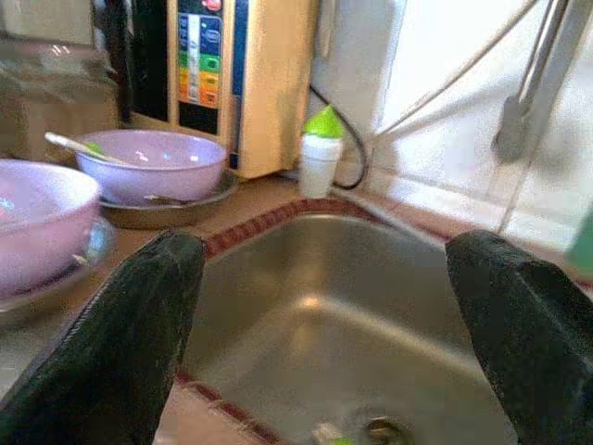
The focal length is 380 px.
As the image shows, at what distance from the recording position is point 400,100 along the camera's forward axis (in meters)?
0.50

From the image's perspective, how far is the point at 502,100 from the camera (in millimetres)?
437

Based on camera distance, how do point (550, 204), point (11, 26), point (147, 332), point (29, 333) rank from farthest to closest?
point (550, 204) > point (11, 26) > point (29, 333) > point (147, 332)

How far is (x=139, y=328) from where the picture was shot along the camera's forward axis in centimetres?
6.3

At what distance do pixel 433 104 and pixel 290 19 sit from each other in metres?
0.21

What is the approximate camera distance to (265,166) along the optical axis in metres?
0.48

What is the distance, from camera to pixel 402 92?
49.3 centimetres

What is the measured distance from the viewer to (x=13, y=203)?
278mm

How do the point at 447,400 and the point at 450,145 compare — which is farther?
the point at 450,145

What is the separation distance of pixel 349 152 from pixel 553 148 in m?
0.25

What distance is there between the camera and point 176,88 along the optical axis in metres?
0.47

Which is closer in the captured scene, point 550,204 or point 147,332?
point 147,332

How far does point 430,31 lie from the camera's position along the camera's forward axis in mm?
459

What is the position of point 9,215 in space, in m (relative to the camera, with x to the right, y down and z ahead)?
(-0.212, -0.002, 0.273)

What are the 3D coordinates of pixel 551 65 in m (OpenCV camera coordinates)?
(0.275, -0.163, 0.395)

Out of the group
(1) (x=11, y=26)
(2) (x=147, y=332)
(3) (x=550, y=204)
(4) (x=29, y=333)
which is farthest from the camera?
(3) (x=550, y=204)

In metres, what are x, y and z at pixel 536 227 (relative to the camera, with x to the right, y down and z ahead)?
(0.296, 0.012, 0.452)

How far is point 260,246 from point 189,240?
32.2 cm

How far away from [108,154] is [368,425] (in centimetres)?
38.8

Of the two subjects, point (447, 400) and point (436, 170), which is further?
point (436, 170)

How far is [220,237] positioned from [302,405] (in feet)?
0.63

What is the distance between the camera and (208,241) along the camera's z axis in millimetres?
352

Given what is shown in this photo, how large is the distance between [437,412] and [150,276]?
423 millimetres
